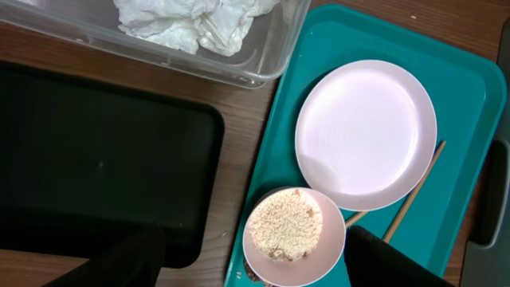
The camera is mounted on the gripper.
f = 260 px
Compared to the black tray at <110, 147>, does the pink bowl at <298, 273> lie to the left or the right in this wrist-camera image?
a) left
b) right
b
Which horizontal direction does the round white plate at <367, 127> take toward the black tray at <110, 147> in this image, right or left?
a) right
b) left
b
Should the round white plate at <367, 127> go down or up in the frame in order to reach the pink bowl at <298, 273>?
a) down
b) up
a
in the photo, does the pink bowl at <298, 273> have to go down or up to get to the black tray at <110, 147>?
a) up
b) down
a
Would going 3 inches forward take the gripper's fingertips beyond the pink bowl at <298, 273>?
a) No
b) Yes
a
